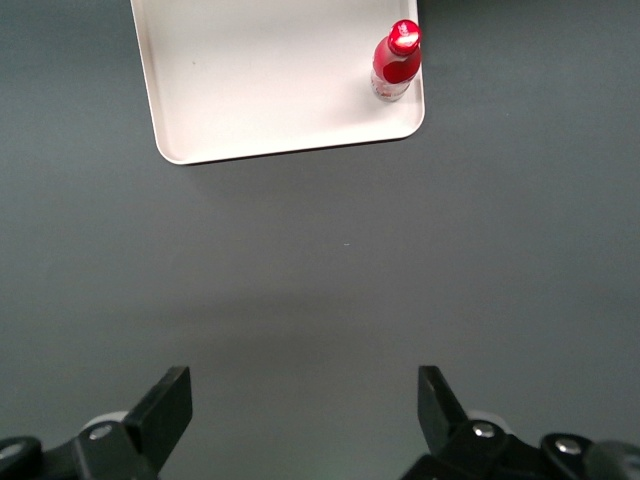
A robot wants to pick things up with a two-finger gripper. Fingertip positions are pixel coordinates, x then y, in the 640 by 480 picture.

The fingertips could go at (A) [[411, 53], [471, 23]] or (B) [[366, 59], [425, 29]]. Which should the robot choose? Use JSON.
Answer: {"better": "B", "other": "finger_hits_object"}

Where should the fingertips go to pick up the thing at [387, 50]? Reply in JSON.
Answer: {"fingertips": [[368, 64], [432, 47]]}

